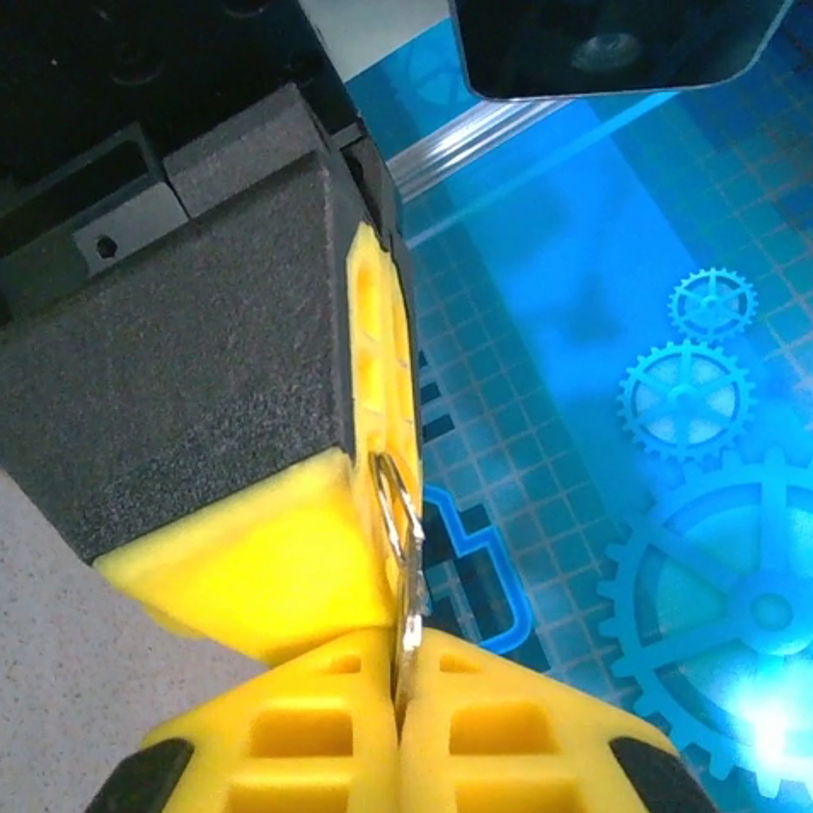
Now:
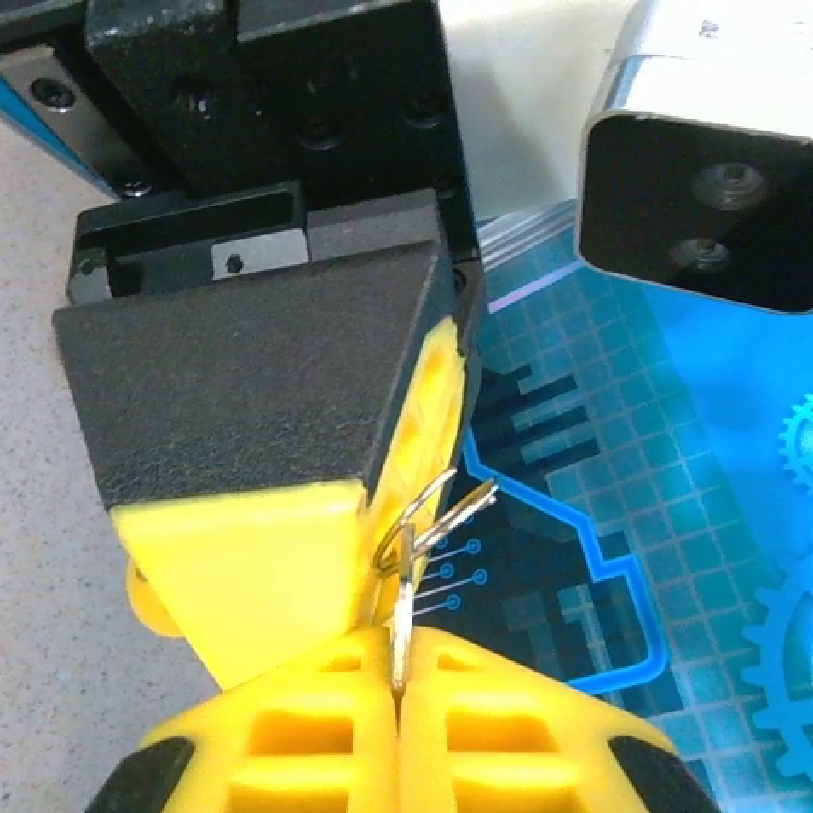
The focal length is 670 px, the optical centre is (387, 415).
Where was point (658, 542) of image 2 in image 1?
[515, 511]
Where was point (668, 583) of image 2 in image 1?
[528, 550]
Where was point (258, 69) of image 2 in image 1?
moved
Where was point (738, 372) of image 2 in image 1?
[577, 339]
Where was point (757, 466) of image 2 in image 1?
[600, 428]
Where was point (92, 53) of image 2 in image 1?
moved
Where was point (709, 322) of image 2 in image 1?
[547, 292]
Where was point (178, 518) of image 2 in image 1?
moved
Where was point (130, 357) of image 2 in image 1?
moved
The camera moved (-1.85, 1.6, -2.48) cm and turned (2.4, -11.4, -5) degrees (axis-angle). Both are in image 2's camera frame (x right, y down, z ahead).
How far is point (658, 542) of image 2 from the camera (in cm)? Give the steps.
Match in image 1: (515, 511)
Lens distortion: small
Without the rotation = (515, 511) rotated by (-2.4, 11.4, 5) degrees = (651, 564)
Parallax in y = 564 - 542 = 22 px
Pixels from centre = 564 - 415 = 149 px
Depth = (focal length * move down - pixels from centre * move ahead) / parallax = (670 * 1.6 - 149 * (-2.48)) / 22 = (1072 - (-369.52)) / 22 = 1441.52 / 22 = 65.5 cm
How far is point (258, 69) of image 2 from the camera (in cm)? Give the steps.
Match in image 1: it moved, so can't triangulate
Estimated depth: about 8.4 cm
